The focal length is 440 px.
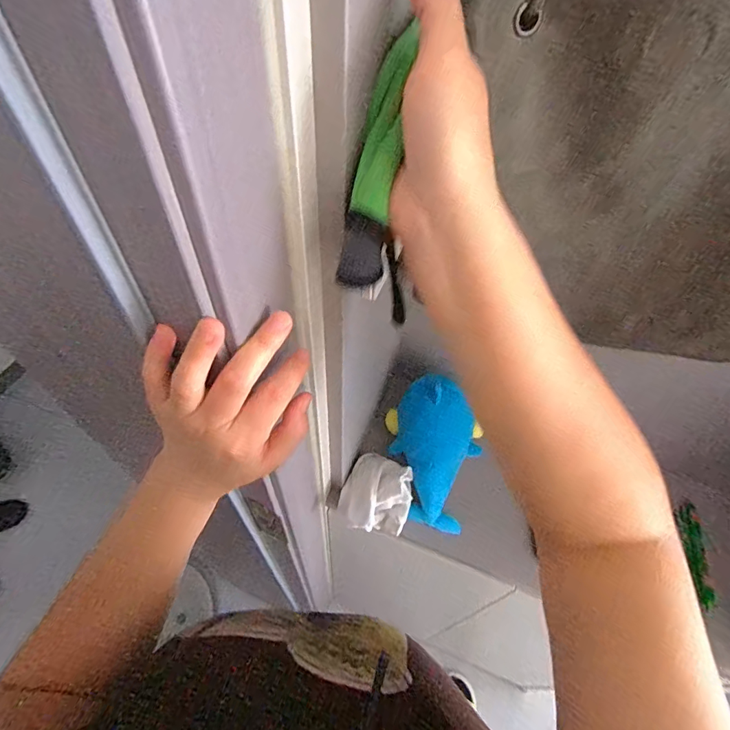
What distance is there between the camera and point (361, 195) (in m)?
0.237

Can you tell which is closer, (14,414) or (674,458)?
(674,458)

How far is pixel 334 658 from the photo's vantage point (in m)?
0.283

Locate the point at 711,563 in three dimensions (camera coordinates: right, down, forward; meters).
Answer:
(0.482, 0.277, 0.613)

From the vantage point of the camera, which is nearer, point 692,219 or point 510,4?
point 510,4

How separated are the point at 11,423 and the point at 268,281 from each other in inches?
80.68

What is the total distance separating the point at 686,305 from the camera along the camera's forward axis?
399mm

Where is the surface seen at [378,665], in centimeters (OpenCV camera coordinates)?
(0.8, 19.1, 27.9)

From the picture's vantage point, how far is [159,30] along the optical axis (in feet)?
0.442

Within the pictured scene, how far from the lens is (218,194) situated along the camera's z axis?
18.8cm

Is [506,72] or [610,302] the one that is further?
[610,302]

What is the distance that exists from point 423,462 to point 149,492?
1.226 ft

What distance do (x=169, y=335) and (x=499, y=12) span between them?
0.288m

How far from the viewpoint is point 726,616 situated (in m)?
0.579

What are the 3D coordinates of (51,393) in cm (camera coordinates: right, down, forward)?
(-131.7, 12.0, 184.5)

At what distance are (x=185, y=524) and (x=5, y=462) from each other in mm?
1872

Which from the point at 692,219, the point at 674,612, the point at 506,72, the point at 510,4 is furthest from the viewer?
the point at 692,219

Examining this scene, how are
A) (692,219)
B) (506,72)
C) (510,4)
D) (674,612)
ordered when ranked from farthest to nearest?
(692,219)
(506,72)
(510,4)
(674,612)

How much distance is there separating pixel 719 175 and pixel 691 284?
9.4cm

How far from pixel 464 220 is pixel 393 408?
0.493 m

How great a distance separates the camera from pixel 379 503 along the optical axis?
1.949ft

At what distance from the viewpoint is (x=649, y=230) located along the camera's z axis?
37.9 centimetres

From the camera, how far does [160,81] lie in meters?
0.144
